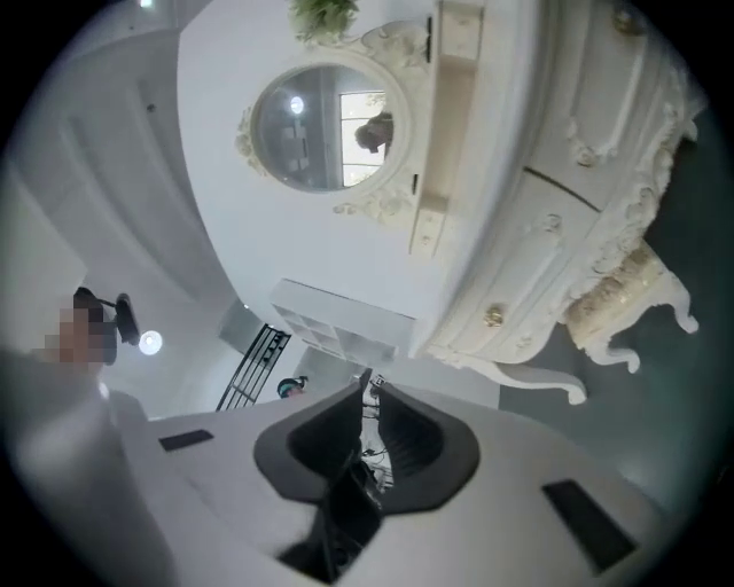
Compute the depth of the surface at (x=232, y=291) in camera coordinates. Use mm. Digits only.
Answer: 4158
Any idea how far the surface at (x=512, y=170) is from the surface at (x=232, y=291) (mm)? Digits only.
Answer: 5713
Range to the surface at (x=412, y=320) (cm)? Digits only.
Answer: 122.3
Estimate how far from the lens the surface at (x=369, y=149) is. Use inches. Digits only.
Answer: 18.0
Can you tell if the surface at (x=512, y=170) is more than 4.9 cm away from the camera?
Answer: yes
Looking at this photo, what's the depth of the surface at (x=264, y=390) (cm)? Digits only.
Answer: 273.8
